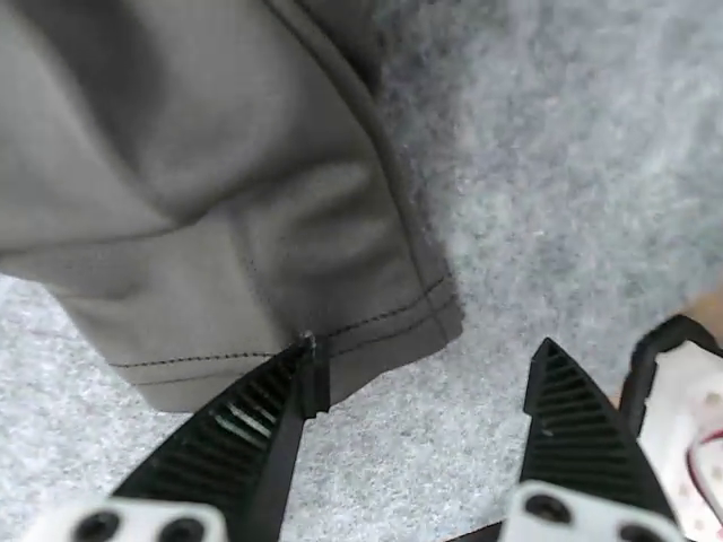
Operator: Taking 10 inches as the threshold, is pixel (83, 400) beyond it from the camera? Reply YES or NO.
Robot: NO.
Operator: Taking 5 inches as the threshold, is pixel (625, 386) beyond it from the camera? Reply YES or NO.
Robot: YES.
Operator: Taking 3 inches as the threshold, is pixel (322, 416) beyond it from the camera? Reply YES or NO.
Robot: YES.
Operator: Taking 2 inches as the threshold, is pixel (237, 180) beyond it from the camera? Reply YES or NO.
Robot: YES.
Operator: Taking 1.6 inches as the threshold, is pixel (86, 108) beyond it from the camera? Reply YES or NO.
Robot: YES.
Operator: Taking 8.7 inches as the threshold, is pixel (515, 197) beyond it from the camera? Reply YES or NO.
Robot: NO.
